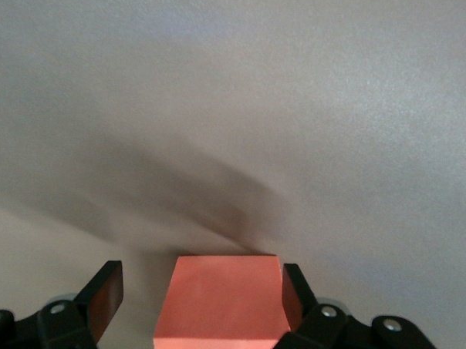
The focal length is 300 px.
Q: Should the end effector go left or right so it's aligned with the orange block located at (227, 302)?
a. left
b. right
A: b
